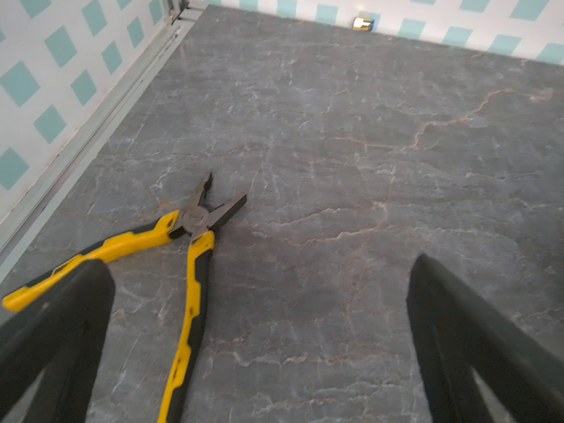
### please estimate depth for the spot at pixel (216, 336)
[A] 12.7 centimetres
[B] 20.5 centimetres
[B] 20.5 centimetres

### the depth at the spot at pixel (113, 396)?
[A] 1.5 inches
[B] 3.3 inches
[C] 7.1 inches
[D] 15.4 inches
[C] 7.1 inches

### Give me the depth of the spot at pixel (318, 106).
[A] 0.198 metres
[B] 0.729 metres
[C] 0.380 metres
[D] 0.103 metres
[C] 0.380 metres

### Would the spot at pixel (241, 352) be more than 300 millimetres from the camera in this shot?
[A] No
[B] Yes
[A] No

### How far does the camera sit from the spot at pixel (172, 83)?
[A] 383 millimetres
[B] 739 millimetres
[A] 383 millimetres

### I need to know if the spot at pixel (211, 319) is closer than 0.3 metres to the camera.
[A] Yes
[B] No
[A] Yes

